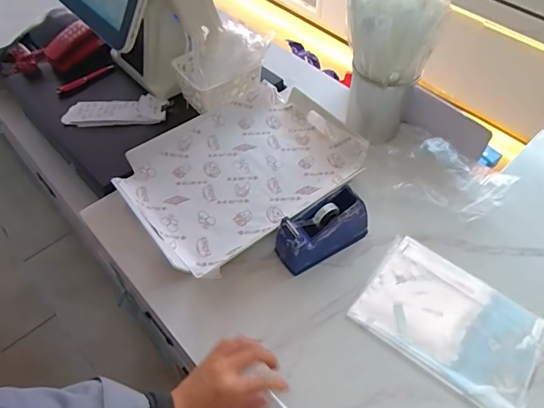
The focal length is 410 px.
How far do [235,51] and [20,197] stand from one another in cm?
154.5

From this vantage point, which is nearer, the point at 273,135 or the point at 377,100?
the point at 377,100

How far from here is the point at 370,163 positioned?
0.701 meters

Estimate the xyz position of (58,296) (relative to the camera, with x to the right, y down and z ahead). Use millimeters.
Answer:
(-847, 365, 1626)

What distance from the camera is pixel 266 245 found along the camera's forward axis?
2.052 ft

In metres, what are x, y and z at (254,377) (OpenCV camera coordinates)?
(-0.020, 0.195, 0.460)

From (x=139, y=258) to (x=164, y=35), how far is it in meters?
0.395

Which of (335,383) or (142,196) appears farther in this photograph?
(142,196)

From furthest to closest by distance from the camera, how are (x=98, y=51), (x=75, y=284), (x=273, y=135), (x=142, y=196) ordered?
(x=75, y=284) → (x=98, y=51) → (x=273, y=135) → (x=142, y=196)

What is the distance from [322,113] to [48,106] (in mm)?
550

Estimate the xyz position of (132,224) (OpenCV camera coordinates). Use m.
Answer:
(-0.222, 0.032, 0.653)

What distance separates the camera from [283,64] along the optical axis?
919 mm

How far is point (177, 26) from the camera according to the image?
0.730 metres

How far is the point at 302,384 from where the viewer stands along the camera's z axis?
0.510 m

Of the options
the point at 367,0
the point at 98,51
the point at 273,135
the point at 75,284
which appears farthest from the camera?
the point at 75,284

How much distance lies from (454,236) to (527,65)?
1.494 meters

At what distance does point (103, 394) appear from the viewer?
419 mm

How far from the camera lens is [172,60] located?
749 mm

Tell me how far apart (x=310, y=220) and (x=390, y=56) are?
0.890ft

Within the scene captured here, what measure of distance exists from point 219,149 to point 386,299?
1.265 ft

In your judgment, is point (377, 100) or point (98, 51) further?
point (98, 51)

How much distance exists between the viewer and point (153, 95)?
0.779 metres

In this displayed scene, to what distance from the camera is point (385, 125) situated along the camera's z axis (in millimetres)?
722
